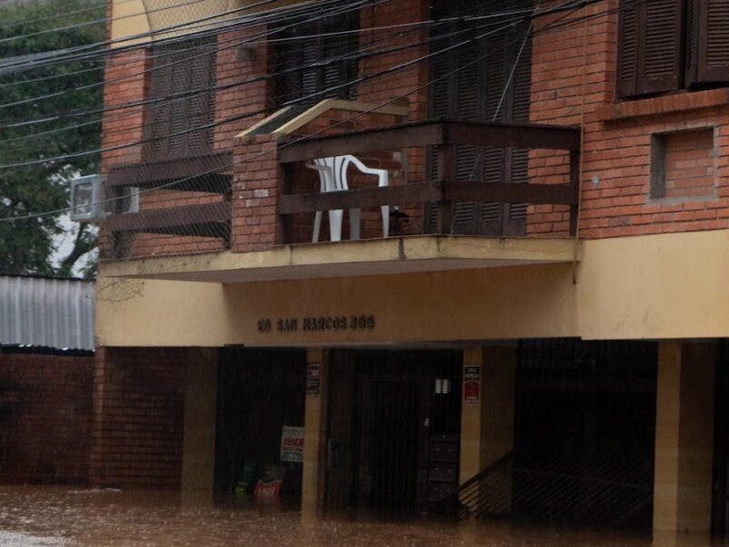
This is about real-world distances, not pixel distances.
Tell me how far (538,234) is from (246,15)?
4.73 meters

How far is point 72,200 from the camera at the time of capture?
2326 centimetres

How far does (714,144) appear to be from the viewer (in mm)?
15026

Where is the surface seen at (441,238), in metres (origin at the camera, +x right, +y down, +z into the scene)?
(0.65, -0.30, 15.79)

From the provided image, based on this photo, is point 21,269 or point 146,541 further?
point 21,269

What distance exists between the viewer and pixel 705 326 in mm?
14915

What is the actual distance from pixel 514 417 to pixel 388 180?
112 inches

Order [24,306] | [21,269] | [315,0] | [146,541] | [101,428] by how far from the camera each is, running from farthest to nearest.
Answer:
[21,269], [24,306], [101,428], [315,0], [146,541]

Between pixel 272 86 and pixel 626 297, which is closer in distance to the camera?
pixel 626 297

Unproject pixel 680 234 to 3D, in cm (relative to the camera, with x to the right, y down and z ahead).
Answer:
(258, -32, 1524)

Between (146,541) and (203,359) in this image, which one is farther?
(203,359)

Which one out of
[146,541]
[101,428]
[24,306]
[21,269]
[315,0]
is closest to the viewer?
[146,541]

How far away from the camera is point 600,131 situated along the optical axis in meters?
16.1

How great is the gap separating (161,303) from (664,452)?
25.2ft

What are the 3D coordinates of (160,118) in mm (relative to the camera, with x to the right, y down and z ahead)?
(-2339, -1777, 21795)

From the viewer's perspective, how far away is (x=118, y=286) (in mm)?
22787

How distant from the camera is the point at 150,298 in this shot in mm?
22290

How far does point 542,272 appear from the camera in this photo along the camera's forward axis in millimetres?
16637

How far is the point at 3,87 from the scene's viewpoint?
36.1m

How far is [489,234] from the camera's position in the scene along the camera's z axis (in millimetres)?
17726

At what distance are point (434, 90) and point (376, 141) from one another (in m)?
2.39

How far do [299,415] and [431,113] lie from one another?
5.50 m

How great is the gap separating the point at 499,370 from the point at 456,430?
4.36 ft
